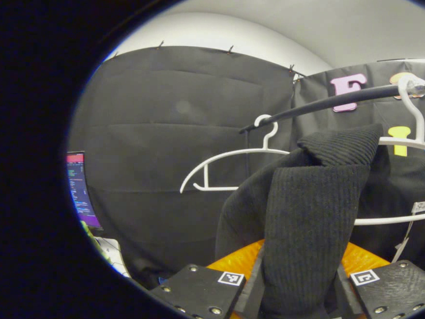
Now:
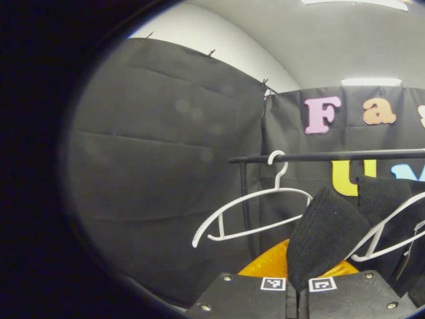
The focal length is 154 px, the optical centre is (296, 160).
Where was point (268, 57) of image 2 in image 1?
[297, 45]
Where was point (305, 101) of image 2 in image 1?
[331, 80]
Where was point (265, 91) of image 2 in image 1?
[293, 76]
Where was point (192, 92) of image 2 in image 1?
[218, 83]
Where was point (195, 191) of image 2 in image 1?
[223, 166]
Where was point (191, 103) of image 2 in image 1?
[218, 92]
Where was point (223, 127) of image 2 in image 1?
[251, 110]
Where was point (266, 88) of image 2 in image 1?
[294, 73]
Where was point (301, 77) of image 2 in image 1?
[336, 61]
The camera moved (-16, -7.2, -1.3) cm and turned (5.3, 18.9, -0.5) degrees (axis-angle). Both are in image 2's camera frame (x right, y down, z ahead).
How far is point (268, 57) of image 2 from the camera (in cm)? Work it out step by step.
Match in image 1: (297, 45)
Lens distortion: too large to triangulate
Depth by eye ≈ 207.2 cm
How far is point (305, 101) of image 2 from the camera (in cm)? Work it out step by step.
Match in image 1: (331, 80)
Lens distortion: too large to triangulate
Depth by eye ≈ 121.8 cm
